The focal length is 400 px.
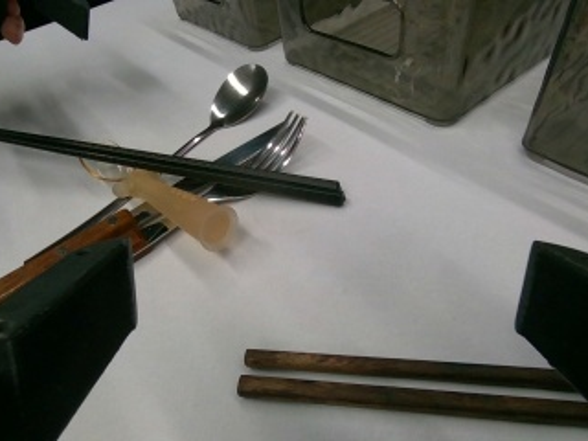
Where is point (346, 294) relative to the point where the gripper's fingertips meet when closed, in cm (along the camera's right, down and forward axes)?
(1.5, 2.3, 4.9)

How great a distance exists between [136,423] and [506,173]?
0.629 feet

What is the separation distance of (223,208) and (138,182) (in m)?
0.06

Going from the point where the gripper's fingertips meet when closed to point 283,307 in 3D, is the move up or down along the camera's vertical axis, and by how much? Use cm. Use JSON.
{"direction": "down", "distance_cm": 2.9}

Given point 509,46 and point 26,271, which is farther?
point 509,46

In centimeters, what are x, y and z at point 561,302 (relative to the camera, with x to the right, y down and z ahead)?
(5.1, 1.6, 7.8)

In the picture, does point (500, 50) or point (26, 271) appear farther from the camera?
point (500, 50)

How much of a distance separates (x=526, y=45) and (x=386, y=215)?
142mm

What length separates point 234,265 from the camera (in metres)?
0.18

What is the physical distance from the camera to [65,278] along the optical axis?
71 mm

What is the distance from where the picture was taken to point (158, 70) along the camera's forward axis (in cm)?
33.6

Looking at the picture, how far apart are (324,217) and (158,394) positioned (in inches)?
4.04

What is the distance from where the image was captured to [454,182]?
0.639ft

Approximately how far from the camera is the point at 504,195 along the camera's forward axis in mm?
185

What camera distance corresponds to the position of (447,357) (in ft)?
0.45

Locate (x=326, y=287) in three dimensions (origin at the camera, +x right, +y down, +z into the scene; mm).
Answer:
(13, 28, 165)

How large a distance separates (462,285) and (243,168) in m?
0.12

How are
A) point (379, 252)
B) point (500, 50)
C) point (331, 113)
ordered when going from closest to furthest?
point (379, 252) < point (500, 50) < point (331, 113)

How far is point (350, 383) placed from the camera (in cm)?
13.8

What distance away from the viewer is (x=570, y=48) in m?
0.16

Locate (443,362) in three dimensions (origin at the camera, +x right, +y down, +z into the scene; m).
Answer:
(0.050, 0.048, 0.135)

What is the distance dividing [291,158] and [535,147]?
4.82 inches

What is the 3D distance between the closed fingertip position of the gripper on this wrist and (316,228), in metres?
0.08

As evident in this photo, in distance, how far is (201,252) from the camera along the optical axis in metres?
0.19

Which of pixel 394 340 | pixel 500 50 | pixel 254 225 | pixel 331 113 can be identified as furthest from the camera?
pixel 331 113

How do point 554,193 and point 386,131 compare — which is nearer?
point 554,193

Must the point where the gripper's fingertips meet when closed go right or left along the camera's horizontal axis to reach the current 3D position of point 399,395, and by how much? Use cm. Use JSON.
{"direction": "right", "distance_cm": 2.8}
